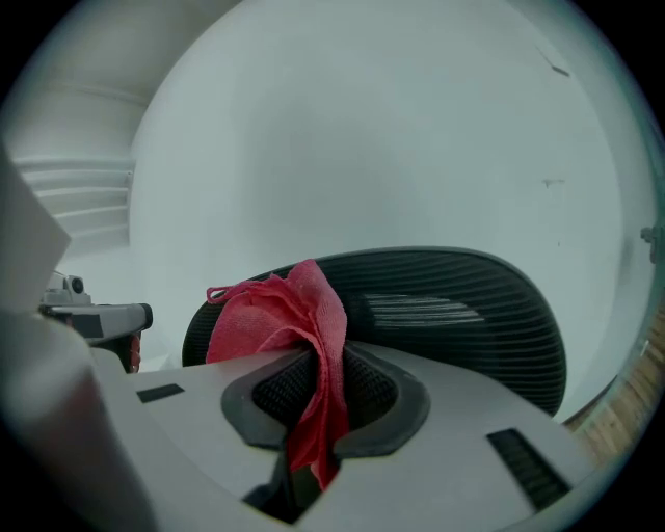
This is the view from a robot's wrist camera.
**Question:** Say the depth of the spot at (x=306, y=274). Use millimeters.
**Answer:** About 104 mm from the camera.

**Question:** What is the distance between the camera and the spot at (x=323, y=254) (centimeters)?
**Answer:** Approximately 23.7 cm.

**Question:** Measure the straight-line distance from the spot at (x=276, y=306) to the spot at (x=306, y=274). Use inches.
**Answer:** Roughly 1.2 in in a straight line.

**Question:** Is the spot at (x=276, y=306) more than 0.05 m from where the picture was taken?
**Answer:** Yes.

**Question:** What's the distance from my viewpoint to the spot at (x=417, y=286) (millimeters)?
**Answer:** Roughly 92 mm.

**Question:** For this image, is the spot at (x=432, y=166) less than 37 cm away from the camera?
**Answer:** Yes.

